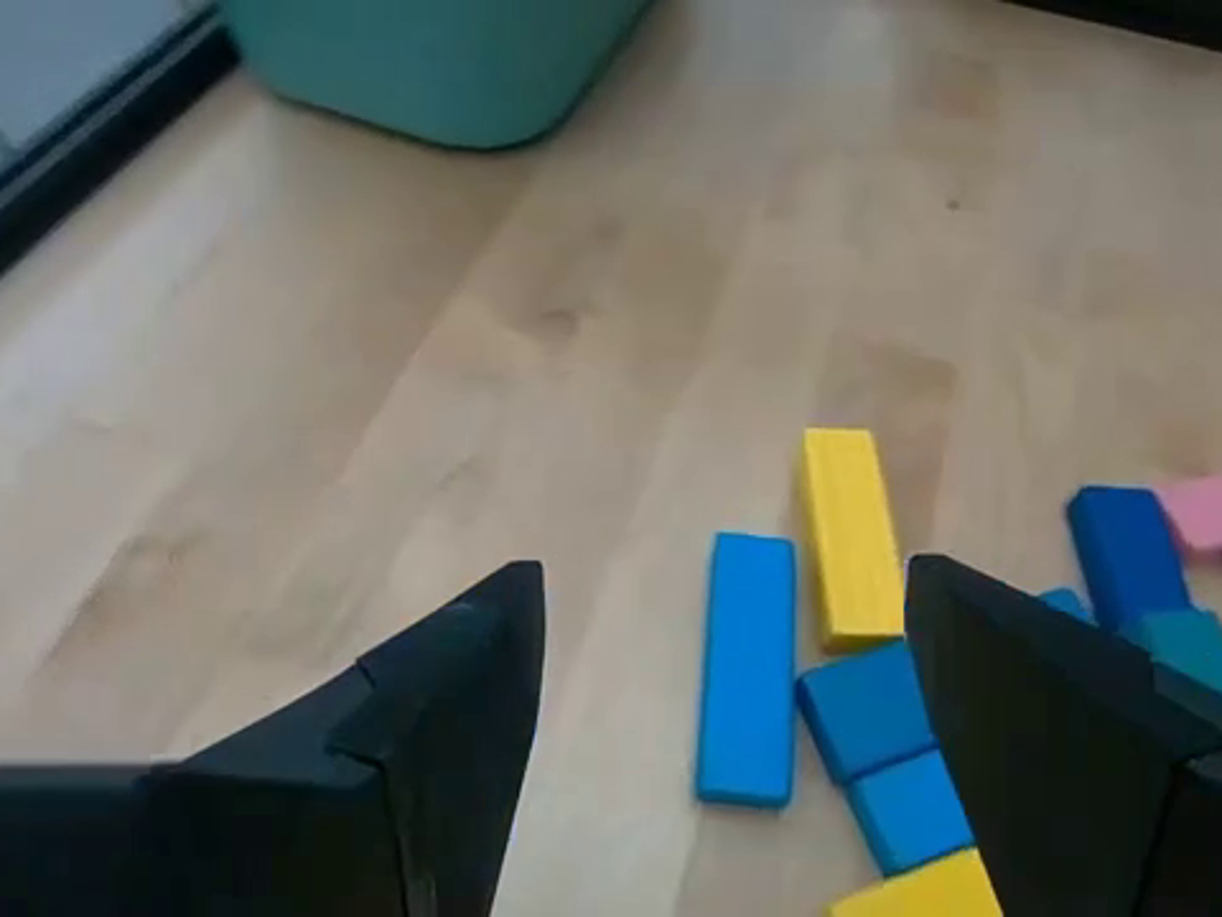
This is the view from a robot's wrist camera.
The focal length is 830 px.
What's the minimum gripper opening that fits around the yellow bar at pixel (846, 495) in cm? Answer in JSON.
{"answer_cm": 2.6}
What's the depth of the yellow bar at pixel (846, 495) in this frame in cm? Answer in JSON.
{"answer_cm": 26.0}
